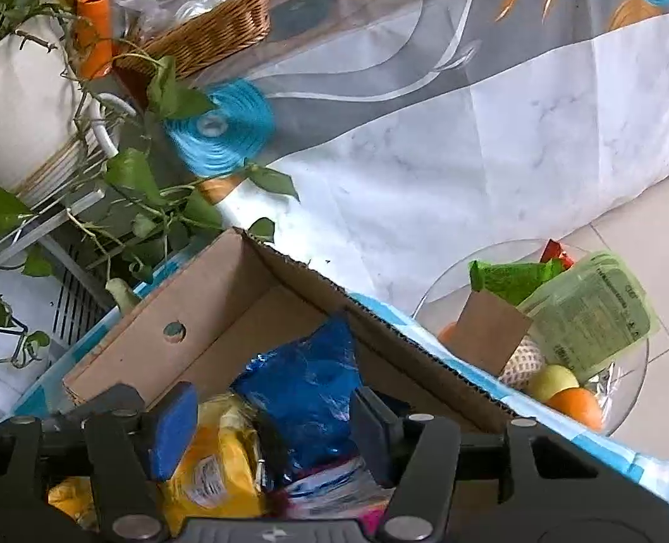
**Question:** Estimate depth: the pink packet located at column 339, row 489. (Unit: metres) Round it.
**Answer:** 0.23

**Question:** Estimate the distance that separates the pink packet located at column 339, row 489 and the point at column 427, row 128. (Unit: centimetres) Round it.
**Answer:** 38

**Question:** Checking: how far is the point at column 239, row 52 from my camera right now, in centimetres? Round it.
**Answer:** 46

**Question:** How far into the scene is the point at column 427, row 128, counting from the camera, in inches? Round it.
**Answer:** 19

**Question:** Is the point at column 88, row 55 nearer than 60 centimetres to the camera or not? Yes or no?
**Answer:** yes

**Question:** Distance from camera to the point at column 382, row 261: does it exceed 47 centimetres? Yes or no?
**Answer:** yes

